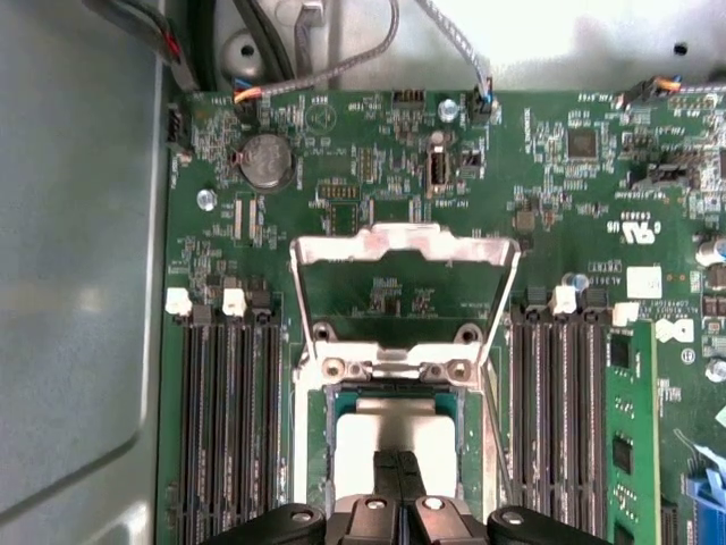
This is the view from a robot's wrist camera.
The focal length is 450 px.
nearer the camera? the cpu cover located at 397,242 or the spot at 250,191
the cpu cover located at 397,242
Depth reading at the dark green circuit board located at 363,147? No need to be exact.
177mm
does the spot at 256,379 sit further than 400mm away from the lens
no
Am I right that the spot at 81,77 is closer to the camera than the spot at 501,28, or not?
yes
